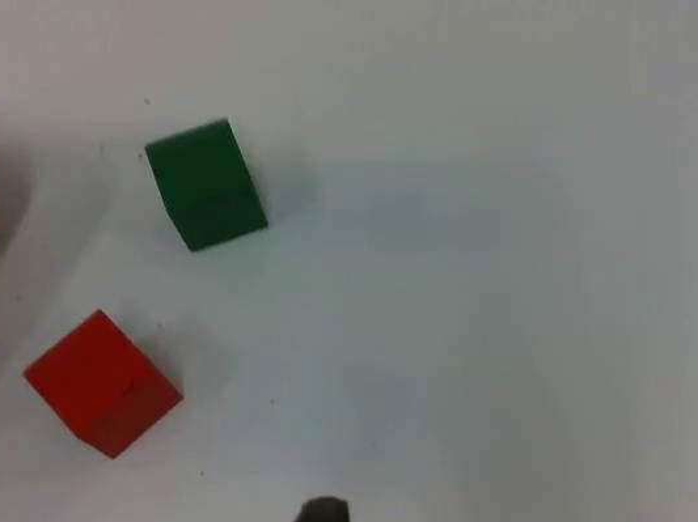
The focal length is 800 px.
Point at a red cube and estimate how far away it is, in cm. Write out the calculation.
Position in the image: (100, 381)
Edge pixels: (62, 340), (144, 432)
Apparent span = √((144 - 62)² + (432 - 340)²) = 123 px
True span ≈ 6.5 cm
Distance from the camera = focal length · true span / apparent span = 800 · 6.5 / 123 = 42.3 cm
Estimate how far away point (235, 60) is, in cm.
54.0
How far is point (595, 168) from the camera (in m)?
0.492
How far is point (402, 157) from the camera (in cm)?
50.2
